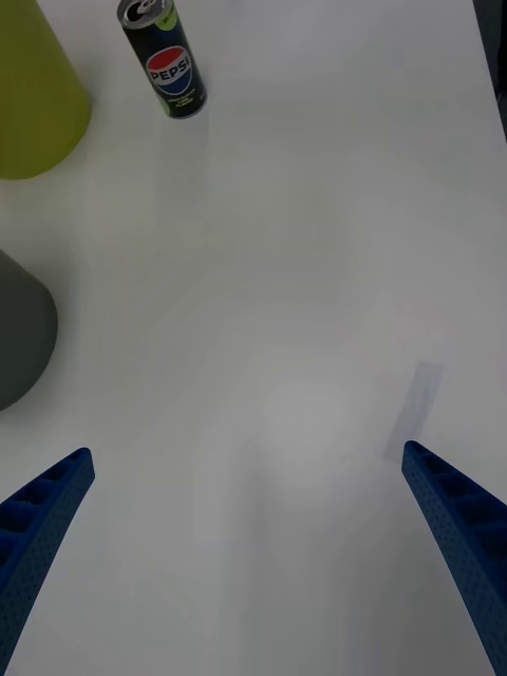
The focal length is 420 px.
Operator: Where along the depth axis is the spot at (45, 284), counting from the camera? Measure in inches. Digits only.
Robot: 17.3
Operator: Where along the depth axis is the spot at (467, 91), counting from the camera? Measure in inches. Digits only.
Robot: 16.1
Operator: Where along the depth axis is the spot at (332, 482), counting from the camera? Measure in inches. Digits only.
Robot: 12.6
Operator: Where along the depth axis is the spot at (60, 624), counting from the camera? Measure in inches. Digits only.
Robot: 12.8
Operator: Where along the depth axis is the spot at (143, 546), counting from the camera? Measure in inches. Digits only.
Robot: 13.1
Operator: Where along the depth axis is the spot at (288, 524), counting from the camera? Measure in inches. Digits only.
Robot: 12.4
